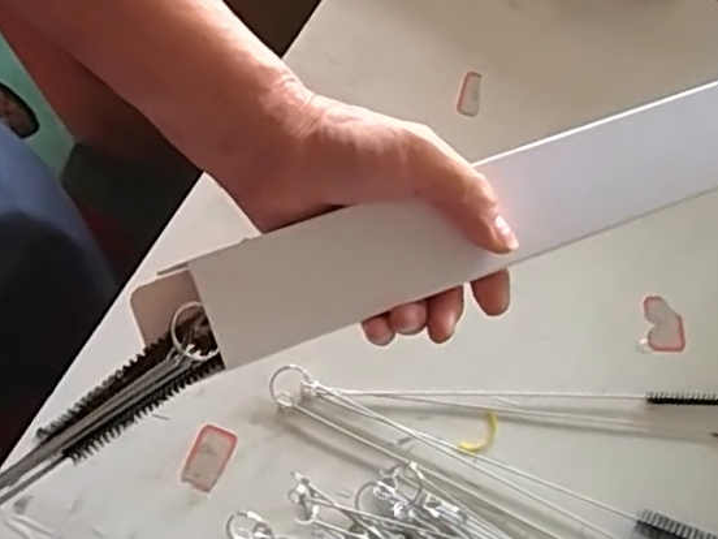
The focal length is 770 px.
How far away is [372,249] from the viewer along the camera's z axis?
1.159 feet

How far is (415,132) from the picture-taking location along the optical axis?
1.099ft

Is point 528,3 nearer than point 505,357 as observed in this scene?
No

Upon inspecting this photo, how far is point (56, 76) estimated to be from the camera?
1.087 metres

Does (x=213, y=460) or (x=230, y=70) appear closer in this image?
(x=230, y=70)

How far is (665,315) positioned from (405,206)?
230 millimetres

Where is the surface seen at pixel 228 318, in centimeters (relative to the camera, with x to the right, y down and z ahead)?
(-5.8, 2.2, 34.3)

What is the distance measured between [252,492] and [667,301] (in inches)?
11.32

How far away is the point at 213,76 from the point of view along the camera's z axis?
33.4cm

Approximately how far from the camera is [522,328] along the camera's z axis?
492mm

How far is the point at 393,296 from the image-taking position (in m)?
0.352

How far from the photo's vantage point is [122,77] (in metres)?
0.342

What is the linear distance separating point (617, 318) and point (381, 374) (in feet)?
0.513

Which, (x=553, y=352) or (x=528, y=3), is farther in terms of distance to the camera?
(x=528, y=3)

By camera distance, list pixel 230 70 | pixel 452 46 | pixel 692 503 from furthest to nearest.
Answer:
pixel 452 46 → pixel 692 503 → pixel 230 70

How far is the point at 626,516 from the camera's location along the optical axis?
445 mm

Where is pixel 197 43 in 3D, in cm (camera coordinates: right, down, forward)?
(-6.9, -9.7, 33.2)

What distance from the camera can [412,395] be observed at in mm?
474

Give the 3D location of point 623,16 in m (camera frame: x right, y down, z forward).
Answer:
(0.199, -0.190, 0.576)

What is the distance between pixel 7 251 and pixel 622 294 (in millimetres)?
413

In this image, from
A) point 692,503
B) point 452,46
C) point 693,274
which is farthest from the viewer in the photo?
point 452,46

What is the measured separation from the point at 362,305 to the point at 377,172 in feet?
0.202

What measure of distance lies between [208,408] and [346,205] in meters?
0.189
